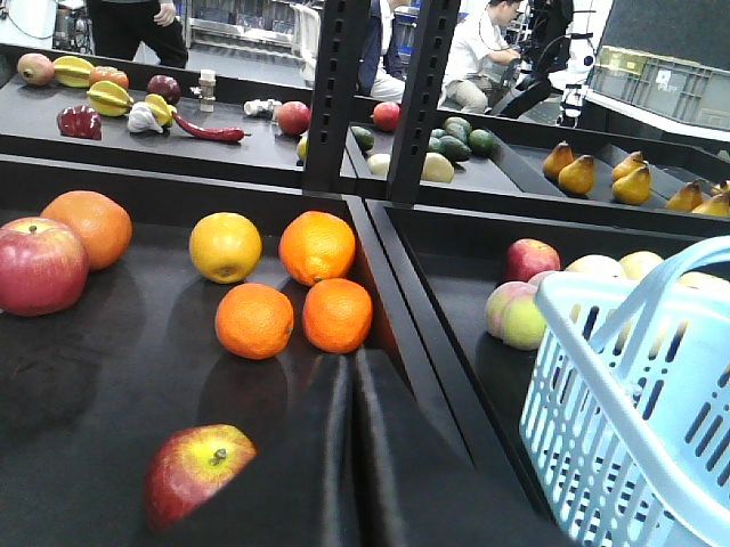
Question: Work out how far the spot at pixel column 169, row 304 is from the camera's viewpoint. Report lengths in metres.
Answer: 0.623 m.

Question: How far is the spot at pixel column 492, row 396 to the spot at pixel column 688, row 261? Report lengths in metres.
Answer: 0.298 m.

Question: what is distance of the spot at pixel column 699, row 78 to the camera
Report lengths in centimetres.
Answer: 224.2 cm.

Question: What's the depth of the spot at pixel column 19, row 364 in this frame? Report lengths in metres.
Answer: 0.497 m.

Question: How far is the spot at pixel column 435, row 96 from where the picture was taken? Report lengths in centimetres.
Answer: 79.8 cm.

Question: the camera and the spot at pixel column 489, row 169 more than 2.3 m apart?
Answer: No.

